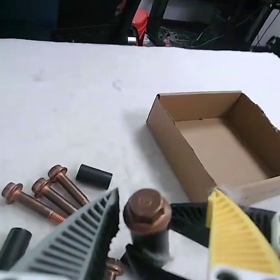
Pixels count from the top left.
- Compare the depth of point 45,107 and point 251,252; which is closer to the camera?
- Point 251,252.
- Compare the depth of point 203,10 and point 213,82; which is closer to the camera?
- Point 213,82.
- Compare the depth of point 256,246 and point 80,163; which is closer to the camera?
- Point 256,246.
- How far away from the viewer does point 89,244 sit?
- ~90 mm.
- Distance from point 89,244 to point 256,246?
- ~54 mm.
